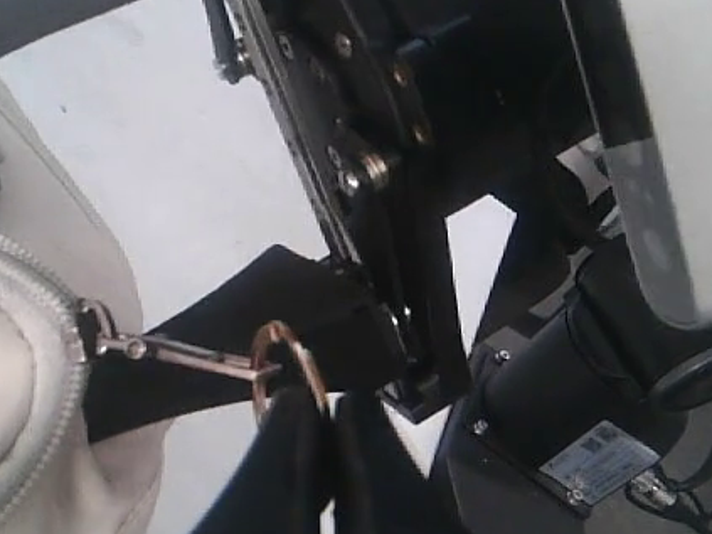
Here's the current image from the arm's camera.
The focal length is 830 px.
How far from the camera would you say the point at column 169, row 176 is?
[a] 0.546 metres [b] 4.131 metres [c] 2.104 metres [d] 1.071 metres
[a] 0.546 metres

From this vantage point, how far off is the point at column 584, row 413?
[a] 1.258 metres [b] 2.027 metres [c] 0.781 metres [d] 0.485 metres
[d] 0.485 metres

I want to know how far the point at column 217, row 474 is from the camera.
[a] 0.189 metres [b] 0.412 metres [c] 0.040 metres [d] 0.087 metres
[b] 0.412 metres

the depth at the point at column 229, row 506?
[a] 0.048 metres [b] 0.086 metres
[b] 0.086 metres

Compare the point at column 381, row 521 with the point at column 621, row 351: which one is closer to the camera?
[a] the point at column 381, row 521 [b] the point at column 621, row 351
[a] the point at column 381, row 521

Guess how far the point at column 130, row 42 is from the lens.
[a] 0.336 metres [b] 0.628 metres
[b] 0.628 metres

